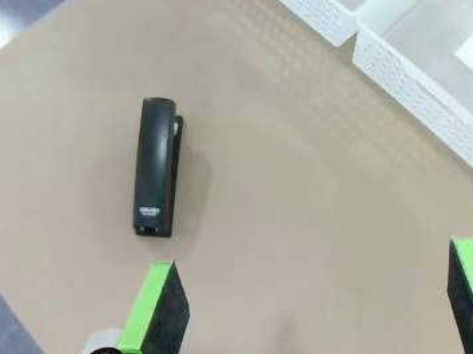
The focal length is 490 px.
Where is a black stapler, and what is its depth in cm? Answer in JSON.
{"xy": [159, 144], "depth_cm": 40.1}
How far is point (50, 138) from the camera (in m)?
0.447
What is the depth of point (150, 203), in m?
0.390
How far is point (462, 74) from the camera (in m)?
0.528
